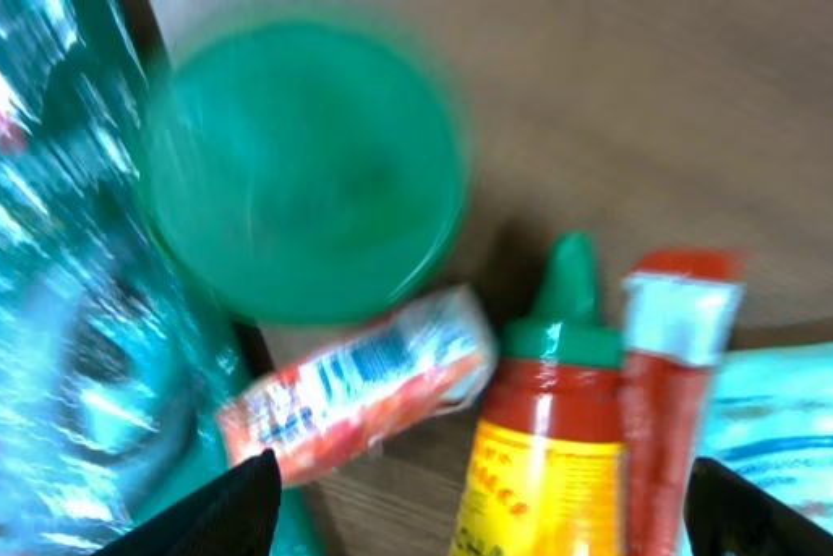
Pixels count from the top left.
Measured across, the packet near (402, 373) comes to 2.7cm.
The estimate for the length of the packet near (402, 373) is 7.5cm.
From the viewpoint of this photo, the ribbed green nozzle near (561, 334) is 15.6cm away.
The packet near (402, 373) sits 13.6cm from the camera.
